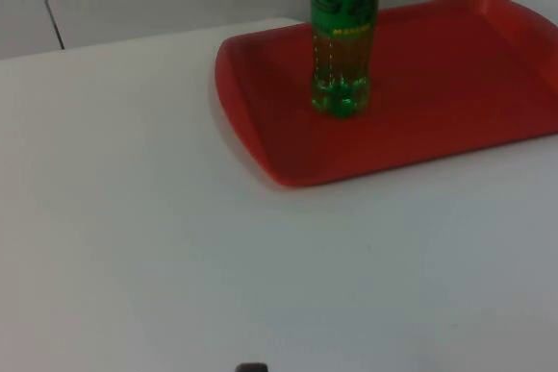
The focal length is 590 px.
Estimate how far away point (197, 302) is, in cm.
47.5
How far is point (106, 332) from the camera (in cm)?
45.8
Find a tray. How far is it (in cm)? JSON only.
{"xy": [471, 74], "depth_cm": 66.2}
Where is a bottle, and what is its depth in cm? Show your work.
Location: (343, 23)
Endpoints: (314, 59), (368, 59)
Size in pixels = 368 - 314 = 54 px
Real size ≈ 5.3 cm
Distance = focal length × real size / size in pixels = 590 × 5.3 / 54 = 57.9 cm
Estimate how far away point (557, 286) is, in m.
0.479
